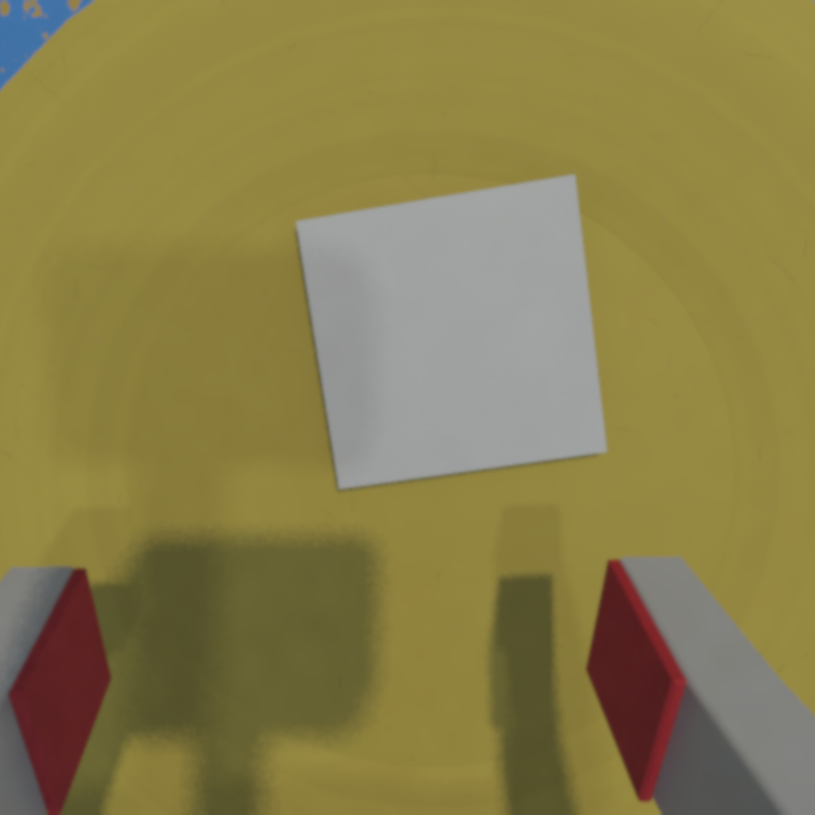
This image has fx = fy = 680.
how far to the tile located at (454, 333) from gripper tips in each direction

right 2.3 cm; up 2.7 cm; forward 5.6 cm

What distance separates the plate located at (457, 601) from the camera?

15.8 cm

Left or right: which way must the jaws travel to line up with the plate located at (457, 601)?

right

